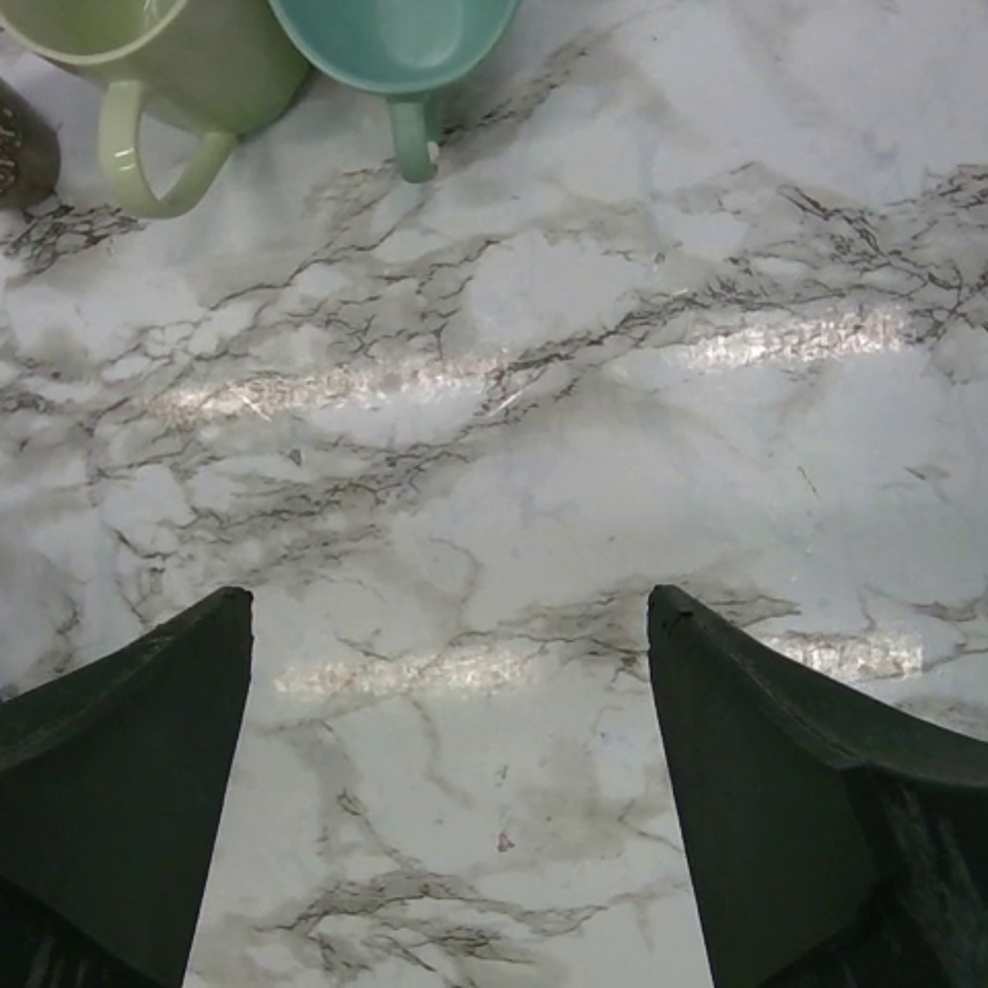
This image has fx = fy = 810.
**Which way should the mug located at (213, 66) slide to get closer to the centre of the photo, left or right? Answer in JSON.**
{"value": "right"}

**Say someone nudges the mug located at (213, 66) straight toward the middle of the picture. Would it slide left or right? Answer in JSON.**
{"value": "right"}

